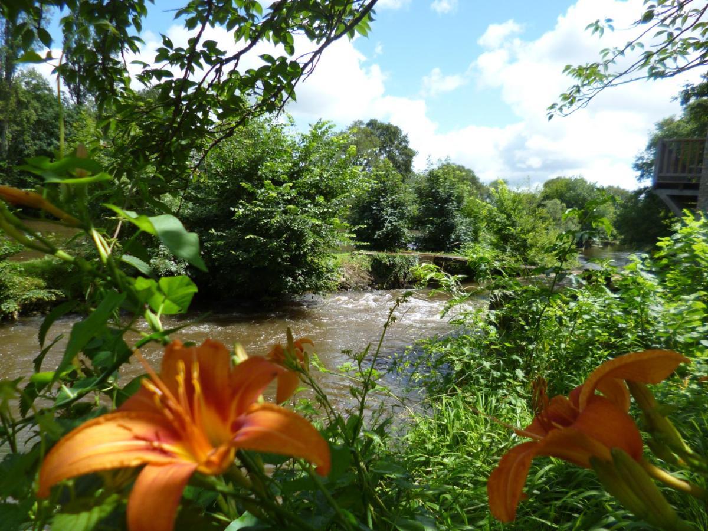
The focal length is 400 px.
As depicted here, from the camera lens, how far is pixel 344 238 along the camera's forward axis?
11.1 meters

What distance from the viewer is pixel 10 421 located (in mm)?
580

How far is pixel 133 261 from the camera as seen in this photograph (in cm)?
59

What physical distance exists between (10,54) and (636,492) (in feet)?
83.8

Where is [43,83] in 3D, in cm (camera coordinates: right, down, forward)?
(-1966, -1152, 2509)

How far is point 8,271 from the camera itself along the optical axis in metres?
8.12

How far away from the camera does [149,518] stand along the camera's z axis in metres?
0.31

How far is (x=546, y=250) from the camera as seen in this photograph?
364 centimetres

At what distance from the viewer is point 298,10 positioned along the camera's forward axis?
7.68 ft

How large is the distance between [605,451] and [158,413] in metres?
0.51

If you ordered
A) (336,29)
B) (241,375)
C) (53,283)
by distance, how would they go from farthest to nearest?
(53,283) > (336,29) > (241,375)

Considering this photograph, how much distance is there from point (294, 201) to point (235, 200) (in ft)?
5.63

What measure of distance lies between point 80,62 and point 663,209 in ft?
70.5

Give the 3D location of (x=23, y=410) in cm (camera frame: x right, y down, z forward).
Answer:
(-47, 21, 57)

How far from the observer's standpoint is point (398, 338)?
8.50 m

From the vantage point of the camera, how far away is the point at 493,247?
9805 millimetres

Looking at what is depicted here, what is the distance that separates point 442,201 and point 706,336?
15.9 m

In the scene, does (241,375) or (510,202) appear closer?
(241,375)

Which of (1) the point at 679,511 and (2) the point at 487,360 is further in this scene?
(2) the point at 487,360

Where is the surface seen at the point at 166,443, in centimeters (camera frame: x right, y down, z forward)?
(-19, 18, 40)

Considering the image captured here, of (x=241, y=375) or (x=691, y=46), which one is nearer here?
(x=241, y=375)

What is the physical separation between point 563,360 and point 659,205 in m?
19.8

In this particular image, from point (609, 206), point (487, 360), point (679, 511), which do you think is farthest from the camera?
point (609, 206)
